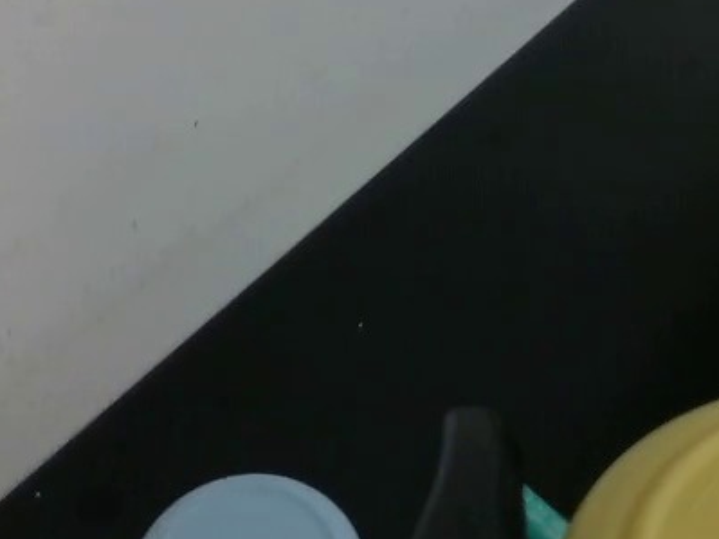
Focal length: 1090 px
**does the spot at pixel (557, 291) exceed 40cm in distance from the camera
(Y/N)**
Y

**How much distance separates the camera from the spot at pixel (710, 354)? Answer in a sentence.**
Seen from the camera, the spot at pixel (710, 354) lies at a depth of 51.2cm.

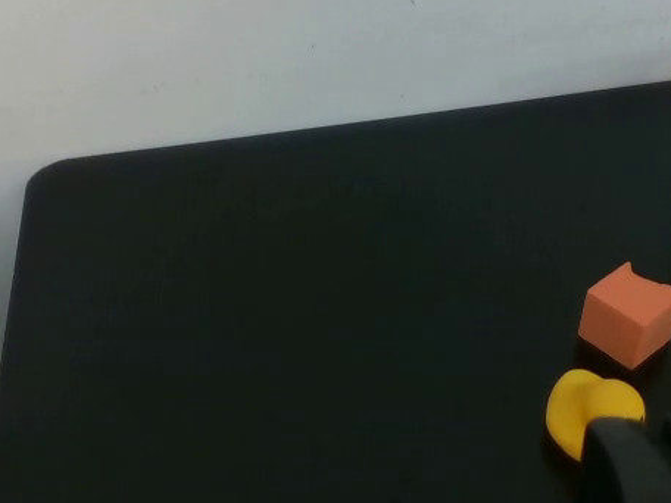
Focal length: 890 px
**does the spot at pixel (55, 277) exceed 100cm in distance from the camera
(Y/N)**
N

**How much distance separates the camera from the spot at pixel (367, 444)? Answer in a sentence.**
Seen from the camera, the spot at pixel (367, 444) lies at a depth of 50.6cm.

